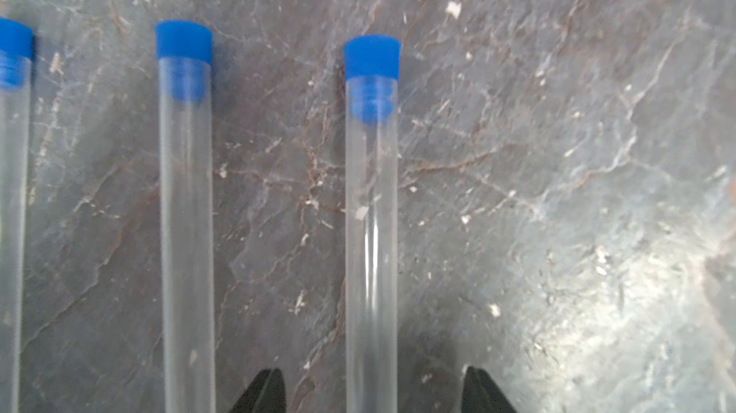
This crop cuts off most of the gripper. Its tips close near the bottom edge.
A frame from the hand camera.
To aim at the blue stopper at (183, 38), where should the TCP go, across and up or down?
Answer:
The offset is 0.057 m to the left and 0.075 m up.
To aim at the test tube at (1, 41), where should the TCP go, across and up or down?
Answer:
The offset is 0.125 m to the left and 0.073 m up.
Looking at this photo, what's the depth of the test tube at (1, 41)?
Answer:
0.124 m.
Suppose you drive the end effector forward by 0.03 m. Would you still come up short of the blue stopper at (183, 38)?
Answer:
yes
